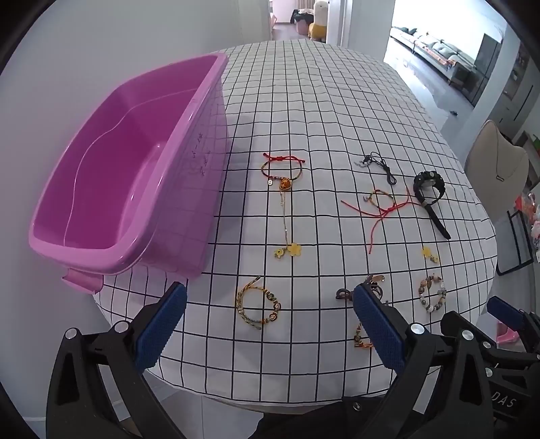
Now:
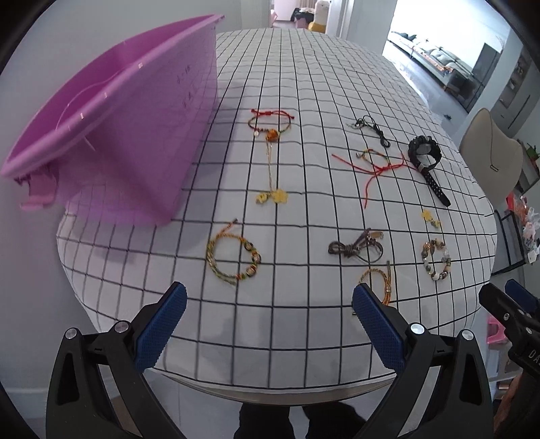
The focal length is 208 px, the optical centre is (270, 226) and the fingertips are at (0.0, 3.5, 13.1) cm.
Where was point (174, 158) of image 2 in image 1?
[195, 213]
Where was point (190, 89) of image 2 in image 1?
[203, 152]
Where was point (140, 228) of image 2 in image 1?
[173, 279]
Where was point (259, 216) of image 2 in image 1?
[277, 269]
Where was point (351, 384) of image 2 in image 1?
[352, 397]
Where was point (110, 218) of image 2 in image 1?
[143, 271]
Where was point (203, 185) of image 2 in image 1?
[226, 239]
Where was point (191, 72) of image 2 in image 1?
[203, 136]
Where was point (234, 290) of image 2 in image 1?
[260, 332]
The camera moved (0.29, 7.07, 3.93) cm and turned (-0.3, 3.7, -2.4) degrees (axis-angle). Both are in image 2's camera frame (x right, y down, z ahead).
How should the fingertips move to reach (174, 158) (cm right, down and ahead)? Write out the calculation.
In image 1: (195, 213)
Lens distortion: too large to triangulate
Depth by eye ≈ 20.9 cm
Right of the camera ≈ -10.9 cm
Down from the camera ≈ -7.7 cm
Offset = (right, down, depth) − fingertips = (-10.9, -7.7, 20.9) − (0.0, 3.5, 13.1) = (-10.9, -11.2, 7.8) cm
Would the fingertips close on that exact spot? no
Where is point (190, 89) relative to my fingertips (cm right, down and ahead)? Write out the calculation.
In image 1: (203, 152)
Lens distortion: too large to triangulate
Depth by eye ≈ 19.5 cm
Right of the camera ≈ -9.6 cm
Down from the camera ≈ -16.3 cm
Offset = (right, down, depth) − fingertips = (-9.6, -16.3, 19.5) − (0.0, 3.5, 13.1) = (-9.6, -19.8, 6.4) cm
Would the fingertips close on that exact spot? no
